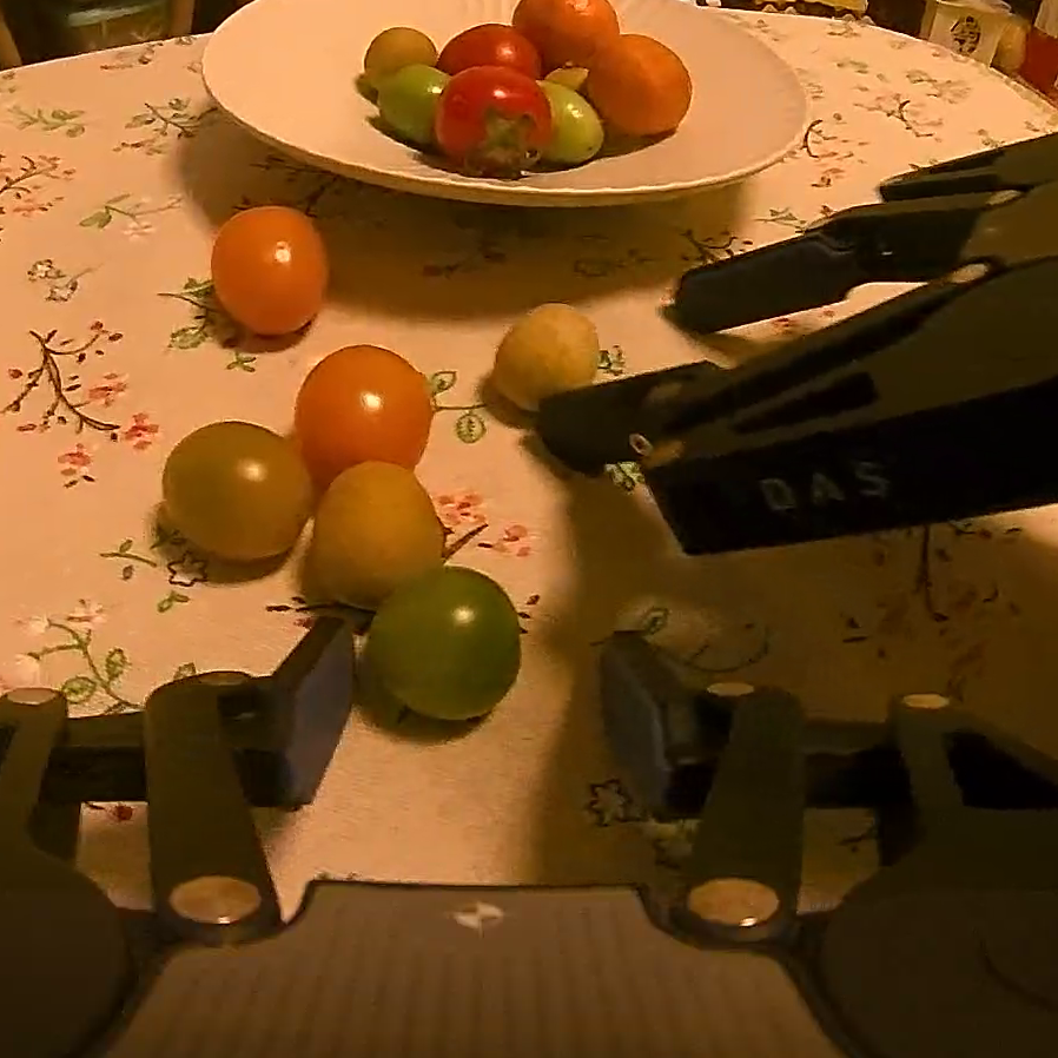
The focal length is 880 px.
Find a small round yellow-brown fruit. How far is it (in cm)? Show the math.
Location: (375, 522)
Endpoints: (309, 573), (428, 493)
Size in pixels = √((428 − 309)² + (573 − 493)²) = 143 px
True size ≈ 2.7 cm
Depth = focal length × true size / size in pixels = 880 × 2.7 / 143 = 16.6 cm
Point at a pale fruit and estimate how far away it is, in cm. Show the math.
Location: (551, 352)
Endpoints: (491, 379), (595, 331)
Size in pixels = √((595 − 491)² + (379 − 331)²) = 115 px
True size ≈ 2.8 cm
Depth = focal length × true size / size in pixels = 880 × 2.8 / 115 = 21.4 cm
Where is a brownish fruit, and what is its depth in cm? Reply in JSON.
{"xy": [636, 80], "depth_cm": 27.1}
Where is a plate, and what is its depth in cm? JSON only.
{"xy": [283, 59], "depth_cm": 29.2}
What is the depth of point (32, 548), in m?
0.18
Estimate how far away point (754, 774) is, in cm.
7.9
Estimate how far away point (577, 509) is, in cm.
19.6
